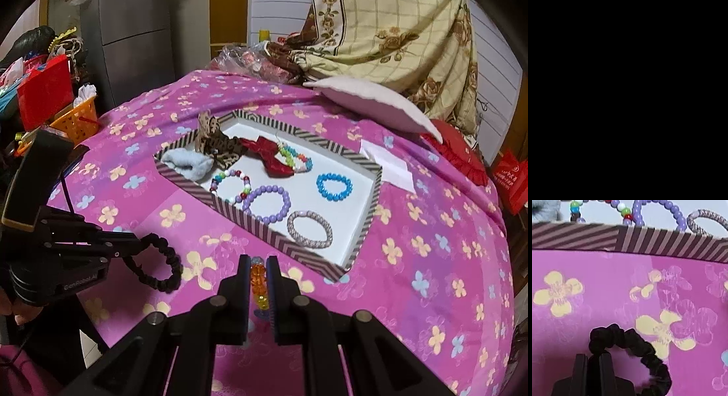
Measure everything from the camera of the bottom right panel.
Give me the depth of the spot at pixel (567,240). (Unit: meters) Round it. 0.19 meters.
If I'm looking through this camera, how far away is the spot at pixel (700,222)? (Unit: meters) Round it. 0.25 meters.
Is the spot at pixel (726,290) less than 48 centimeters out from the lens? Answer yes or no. Yes.
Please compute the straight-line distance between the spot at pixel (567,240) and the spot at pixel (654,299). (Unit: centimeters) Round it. 9 centimeters.
